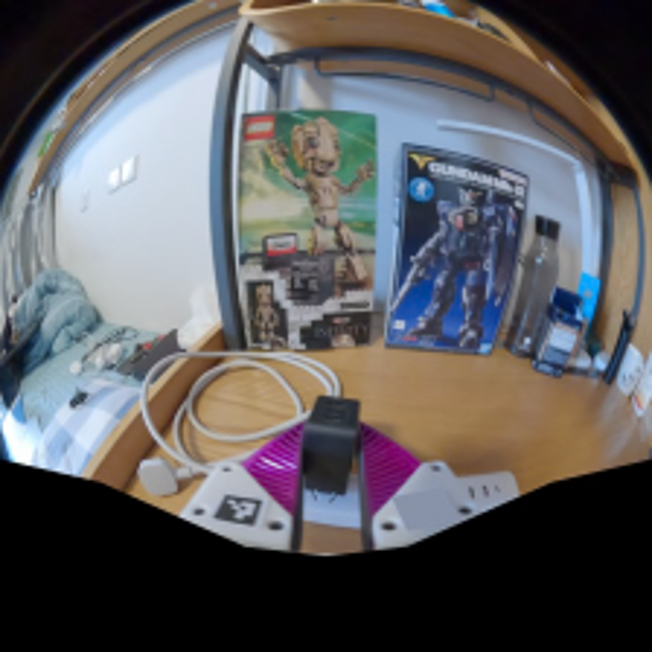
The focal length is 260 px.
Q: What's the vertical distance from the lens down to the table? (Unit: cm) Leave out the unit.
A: 21.3
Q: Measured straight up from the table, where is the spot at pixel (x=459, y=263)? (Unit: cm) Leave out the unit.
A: 15.0
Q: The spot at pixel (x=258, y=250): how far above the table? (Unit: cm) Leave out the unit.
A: 15.3
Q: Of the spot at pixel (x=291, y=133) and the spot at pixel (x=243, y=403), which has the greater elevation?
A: spot at pixel (x=291, y=133)
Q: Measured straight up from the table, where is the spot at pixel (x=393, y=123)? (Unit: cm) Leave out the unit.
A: 40.2
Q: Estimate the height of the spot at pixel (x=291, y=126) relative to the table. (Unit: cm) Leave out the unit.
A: 33.3
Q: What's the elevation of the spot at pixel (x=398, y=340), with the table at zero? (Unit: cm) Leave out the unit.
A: 1.8
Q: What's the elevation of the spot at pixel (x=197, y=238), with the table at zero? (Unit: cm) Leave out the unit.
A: 15.2
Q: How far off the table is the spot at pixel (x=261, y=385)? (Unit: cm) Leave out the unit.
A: 0.0
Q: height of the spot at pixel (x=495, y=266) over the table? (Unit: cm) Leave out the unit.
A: 15.5
